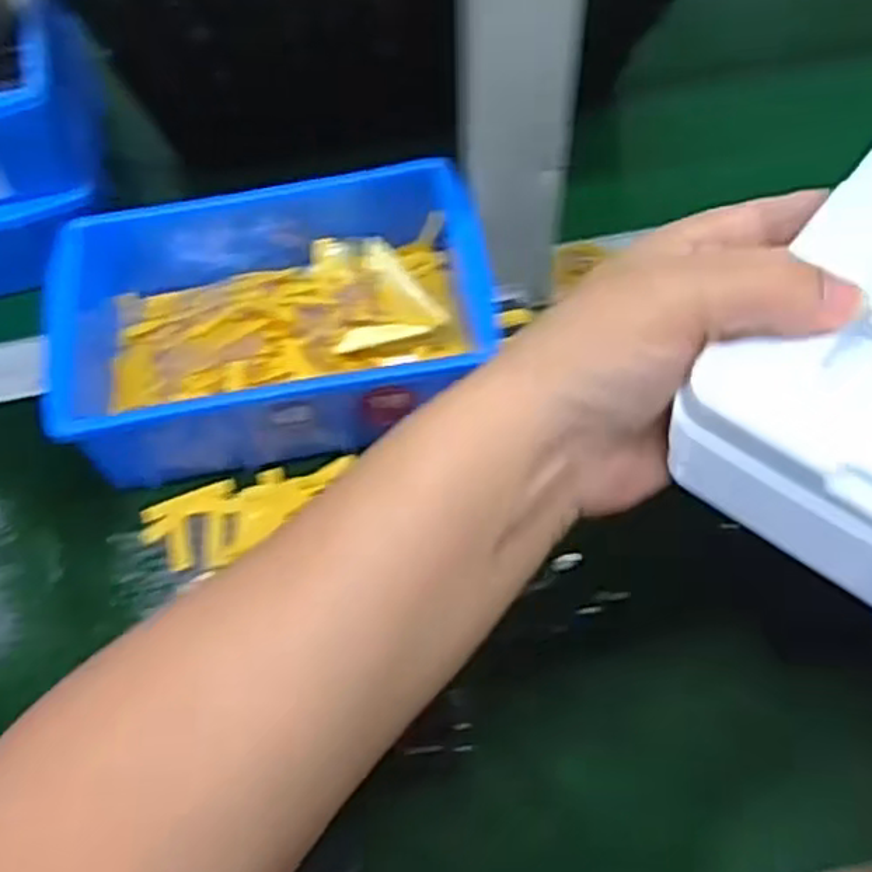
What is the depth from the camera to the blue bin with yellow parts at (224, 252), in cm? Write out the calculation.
Opposite edges: (45, 363), (494, 288)
Actual size across the view ≈ 22.6 cm
Size in pixels = √((494 − 45)² + (363 − 288)²) = 455 px
Focal length ≈ 890 px
Depth = focal length × actual size ÷ size in pixels = 890 × 22.6 ÷ 455 = 44.2 cm
